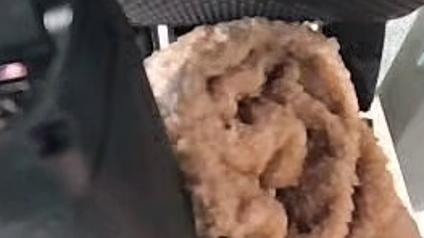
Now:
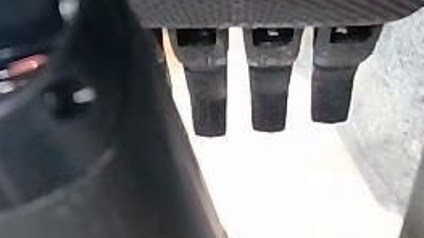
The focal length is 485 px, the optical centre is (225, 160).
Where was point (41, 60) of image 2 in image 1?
moved
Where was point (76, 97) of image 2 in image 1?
on the gripper
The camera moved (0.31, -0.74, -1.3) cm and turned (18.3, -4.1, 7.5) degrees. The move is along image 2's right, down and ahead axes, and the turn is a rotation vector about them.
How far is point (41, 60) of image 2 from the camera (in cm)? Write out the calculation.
Same point in image 1: it moved, so can't triangulate
Depth ≈ 6.1 cm
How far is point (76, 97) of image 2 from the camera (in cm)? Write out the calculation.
Same point in image 1: it moves with the camera, so can't triangulate
Depth ≈ 6.4 cm
